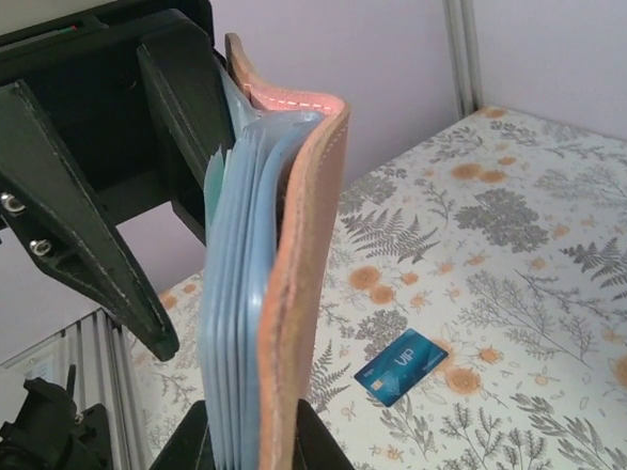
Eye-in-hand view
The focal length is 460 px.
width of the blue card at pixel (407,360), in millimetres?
49 millimetres.
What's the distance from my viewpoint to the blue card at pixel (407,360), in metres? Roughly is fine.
0.48 metres.
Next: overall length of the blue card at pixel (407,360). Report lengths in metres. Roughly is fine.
0.08 metres.
